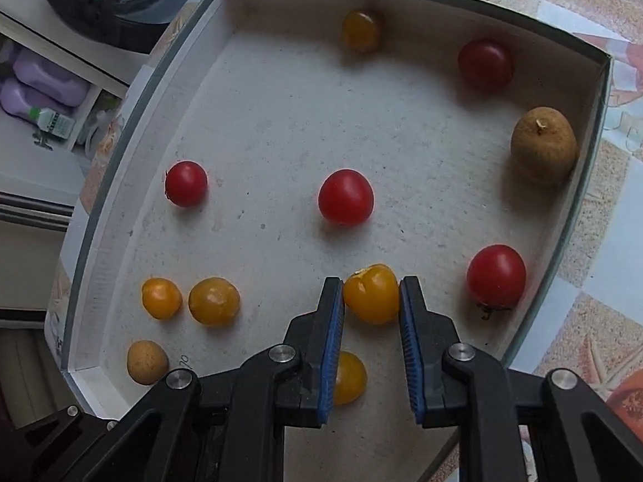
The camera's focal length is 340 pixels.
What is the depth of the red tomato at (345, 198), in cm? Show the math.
True size ≈ 2.1 cm
Endpoints: (343, 224), (349, 169)
Size in the image = √((349 - 343)² + (224 - 169)²) = 55 px
Depth = focal length · true size / size in the image = 340 · 2.1 / 55 = 13.0 cm
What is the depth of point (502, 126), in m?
0.132
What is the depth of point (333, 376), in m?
0.078
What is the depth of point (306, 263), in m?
0.142
